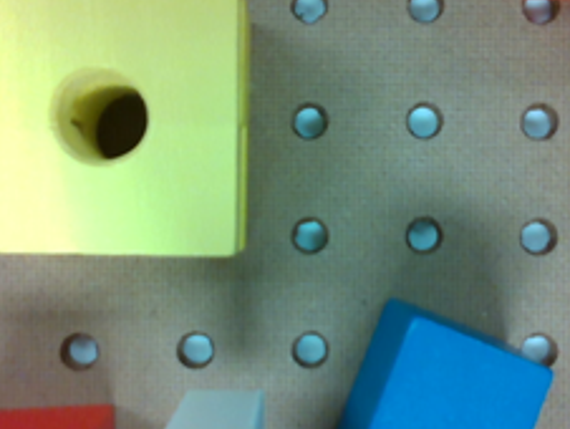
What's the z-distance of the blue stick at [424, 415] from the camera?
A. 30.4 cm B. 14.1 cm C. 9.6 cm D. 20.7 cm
B

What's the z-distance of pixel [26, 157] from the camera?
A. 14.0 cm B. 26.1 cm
A

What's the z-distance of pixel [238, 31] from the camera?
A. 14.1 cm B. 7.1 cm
A

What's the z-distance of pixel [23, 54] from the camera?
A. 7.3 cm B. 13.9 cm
B

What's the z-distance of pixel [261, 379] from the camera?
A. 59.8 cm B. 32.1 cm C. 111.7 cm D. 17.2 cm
D

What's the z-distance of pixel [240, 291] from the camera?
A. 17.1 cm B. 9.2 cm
A

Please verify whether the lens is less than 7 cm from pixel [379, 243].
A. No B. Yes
A

